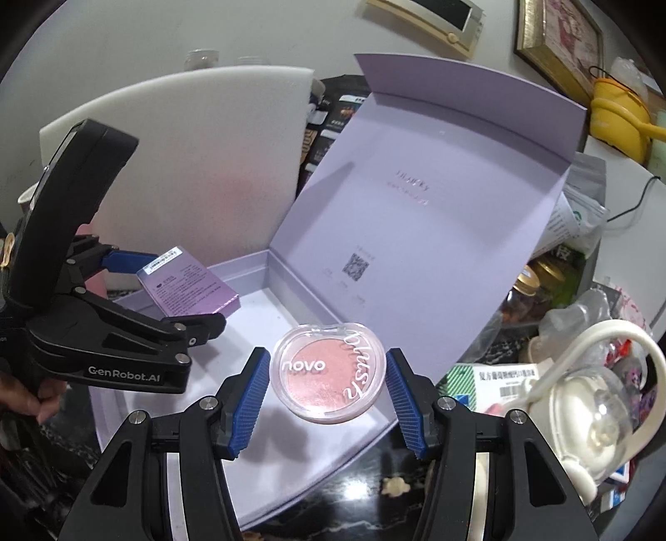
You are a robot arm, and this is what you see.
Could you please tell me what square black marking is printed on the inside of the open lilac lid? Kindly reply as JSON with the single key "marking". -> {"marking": "QR code"}
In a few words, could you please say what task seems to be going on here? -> Handling cosmetics at an open gift box
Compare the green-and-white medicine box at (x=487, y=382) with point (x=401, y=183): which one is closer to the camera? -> the green-and-white medicine box at (x=487, y=382)
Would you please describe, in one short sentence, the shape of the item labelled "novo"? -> The item labelled "novo" is round.
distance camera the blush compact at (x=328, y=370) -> 11.1 centimetres
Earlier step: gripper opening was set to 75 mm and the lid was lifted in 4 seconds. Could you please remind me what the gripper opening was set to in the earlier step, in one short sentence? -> The gripper opening was set to 75 mm.
